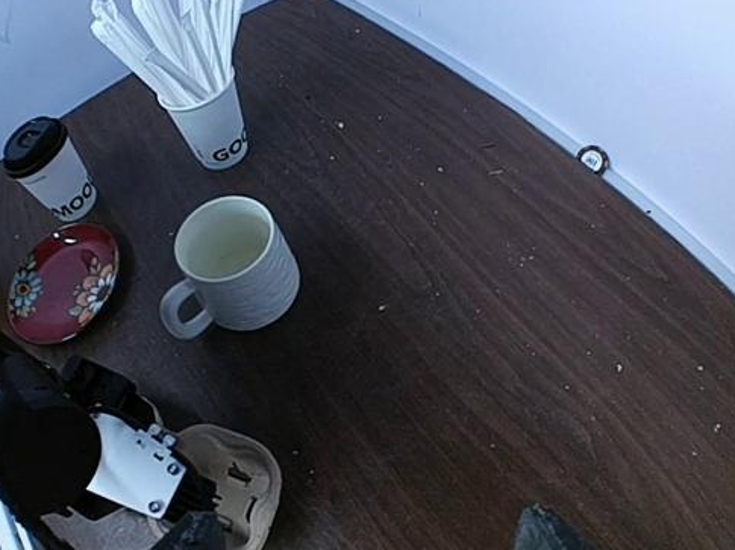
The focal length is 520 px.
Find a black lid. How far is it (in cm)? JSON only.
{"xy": [38, 141], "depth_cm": 47.6}
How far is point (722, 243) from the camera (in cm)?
45.7
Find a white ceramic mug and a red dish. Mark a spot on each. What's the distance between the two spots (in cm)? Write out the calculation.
White ceramic mug: at (220, 244), depth ≈ 46.9 cm
Red dish: at (61, 285), depth ≈ 51.4 cm
Offset in the image plane ≈ 21.1 cm
Depth offset = 51.4 − 46.9 = 4.5 cm
Distance = √(offset in the image plane² + depth offset²) = √(21.1² + 4.5²) = 21.6 cm
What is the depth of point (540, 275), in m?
0.471
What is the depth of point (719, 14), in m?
0.328
